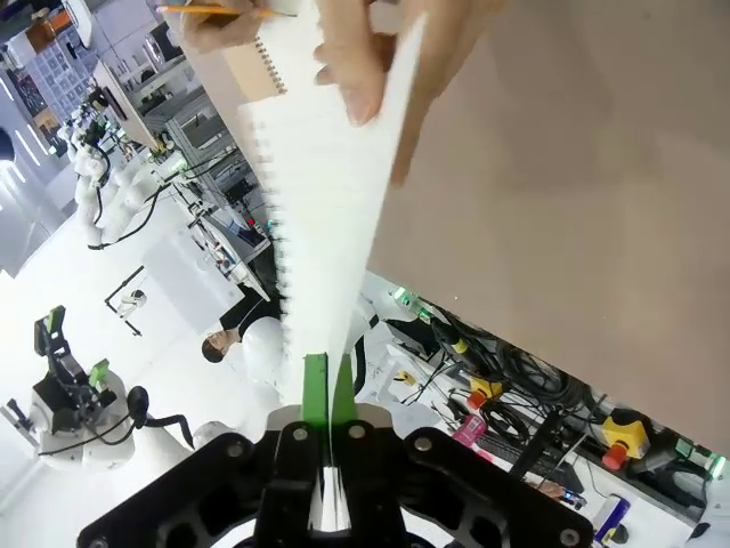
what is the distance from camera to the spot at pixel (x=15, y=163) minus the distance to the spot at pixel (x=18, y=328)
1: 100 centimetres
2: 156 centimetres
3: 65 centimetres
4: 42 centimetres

3

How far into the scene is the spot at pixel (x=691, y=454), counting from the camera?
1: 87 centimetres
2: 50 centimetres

2

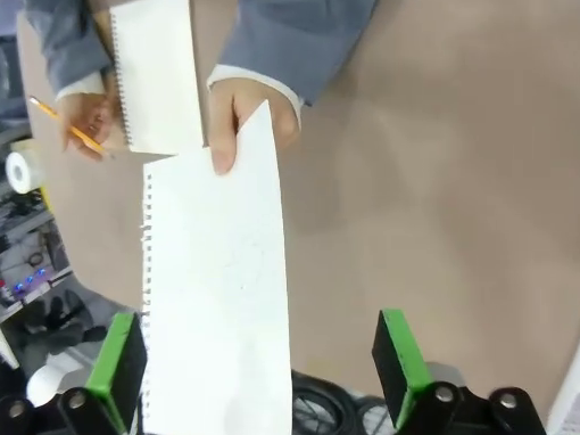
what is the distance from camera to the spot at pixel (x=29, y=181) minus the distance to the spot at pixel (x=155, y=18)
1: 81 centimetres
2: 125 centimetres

2

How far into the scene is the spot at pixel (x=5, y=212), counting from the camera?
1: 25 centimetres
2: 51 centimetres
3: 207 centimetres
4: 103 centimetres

3

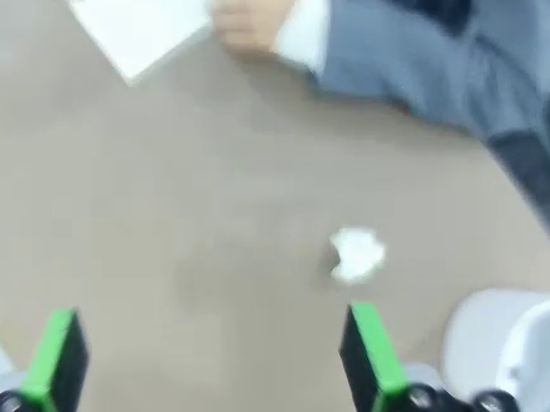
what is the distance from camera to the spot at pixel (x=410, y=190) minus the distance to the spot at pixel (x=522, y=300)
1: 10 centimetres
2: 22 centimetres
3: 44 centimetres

1

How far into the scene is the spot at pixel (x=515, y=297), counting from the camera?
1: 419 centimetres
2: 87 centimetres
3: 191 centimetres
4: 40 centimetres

4

